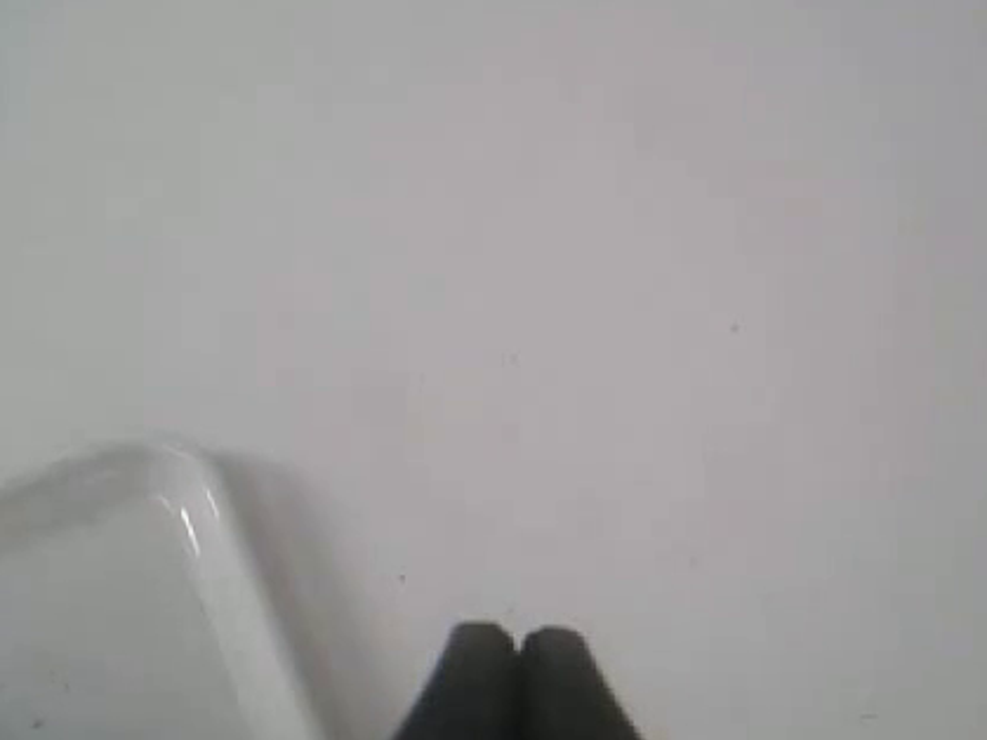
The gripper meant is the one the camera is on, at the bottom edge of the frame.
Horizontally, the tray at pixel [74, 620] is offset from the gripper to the left.
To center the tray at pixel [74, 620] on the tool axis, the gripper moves 12.7 cm left and 10.4 cm down.
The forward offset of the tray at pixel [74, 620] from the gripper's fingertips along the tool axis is 20.0 cm.
